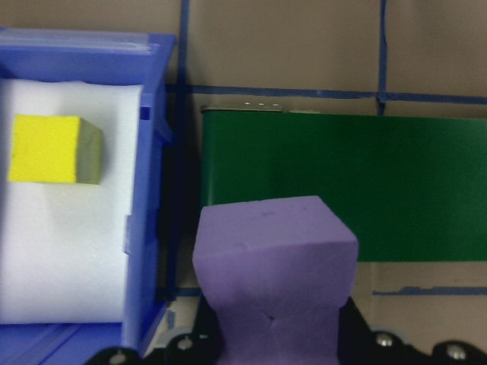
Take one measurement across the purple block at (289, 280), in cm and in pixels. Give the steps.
Real size ≈ 5.9 cm
Endpoints: (197, 280), (353, 280)
Apparent size = 353 − 197 = 156 px
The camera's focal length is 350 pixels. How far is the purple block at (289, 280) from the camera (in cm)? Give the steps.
Depth = focal length × real size / apparent size = 350 × 5.9 / 156 = 13.2 cm
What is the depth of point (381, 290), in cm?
42.3
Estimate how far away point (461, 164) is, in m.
0.358
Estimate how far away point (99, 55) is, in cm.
35.0
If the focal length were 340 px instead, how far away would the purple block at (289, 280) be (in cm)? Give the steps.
Depth = focal length × real size / apparent size = 340 × 5.9 / 156 = 12.9 cm
